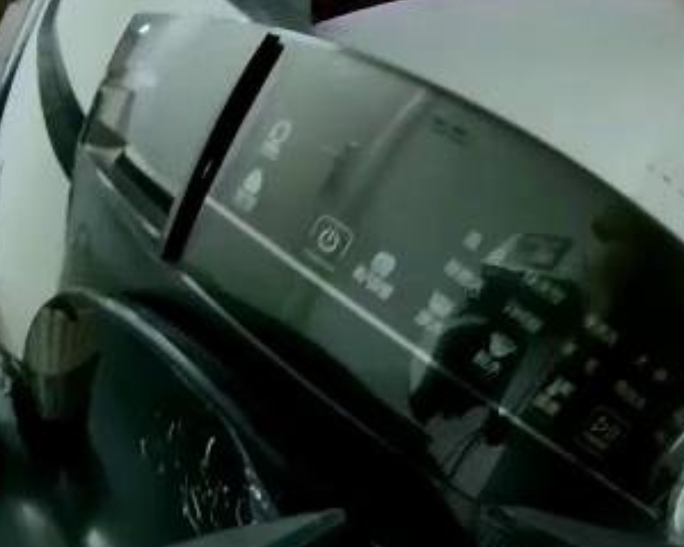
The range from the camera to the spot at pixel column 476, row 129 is 12 centimeters.
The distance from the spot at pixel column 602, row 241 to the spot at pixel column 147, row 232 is 23 centimeters.
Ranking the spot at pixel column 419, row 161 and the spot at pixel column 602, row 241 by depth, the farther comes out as the spot at pixel column 419, row 161.
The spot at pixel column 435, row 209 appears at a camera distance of 13 centimeters.
